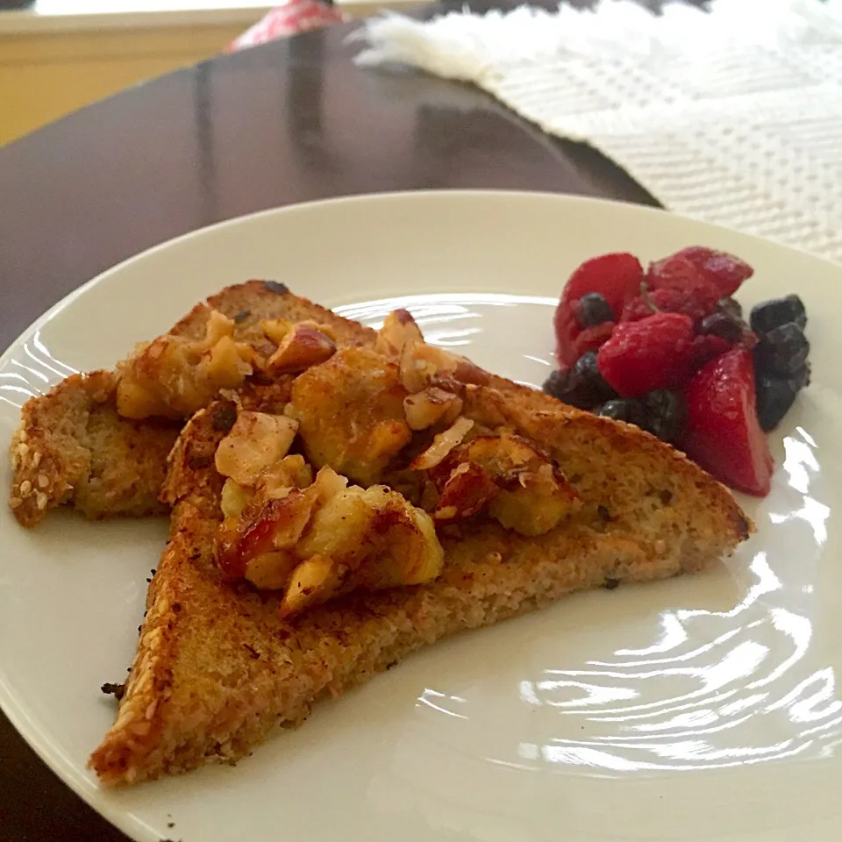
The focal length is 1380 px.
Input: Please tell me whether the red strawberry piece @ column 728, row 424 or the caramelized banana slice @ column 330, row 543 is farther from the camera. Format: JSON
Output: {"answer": "red strawberry piece"}
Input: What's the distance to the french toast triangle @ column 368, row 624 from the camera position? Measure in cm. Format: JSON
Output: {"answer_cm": 25.9}
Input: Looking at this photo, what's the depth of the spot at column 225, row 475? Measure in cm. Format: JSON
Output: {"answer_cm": 27.3}
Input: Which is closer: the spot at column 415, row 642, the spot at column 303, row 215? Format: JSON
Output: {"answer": "spot at column 415, row 642"}
